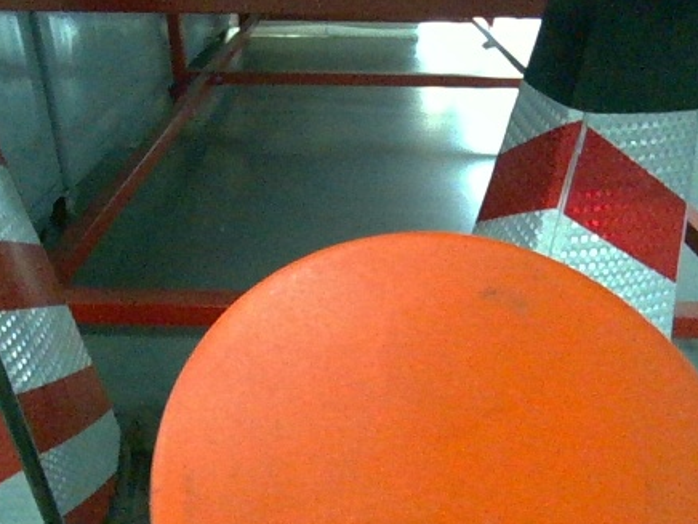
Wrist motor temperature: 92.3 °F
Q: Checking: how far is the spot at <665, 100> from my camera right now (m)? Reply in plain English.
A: The depth is 0.472 metres.
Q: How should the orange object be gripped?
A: Gently, by its outer edge.
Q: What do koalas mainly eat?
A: Koalas mainly eat eucalyptus leaves.
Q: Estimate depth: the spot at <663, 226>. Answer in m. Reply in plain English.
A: Approximately 0.510 metres.
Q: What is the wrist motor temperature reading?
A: The wrist motor temperature is 92.3 °F.
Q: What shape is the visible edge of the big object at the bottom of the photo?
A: Its visible edge is a smooth, rounded curve.
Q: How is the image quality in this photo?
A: The photo is somewhat grainy, with a washed-out bright patch near the top.
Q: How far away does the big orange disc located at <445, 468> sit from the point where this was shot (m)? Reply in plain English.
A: 0.061 metres or so.
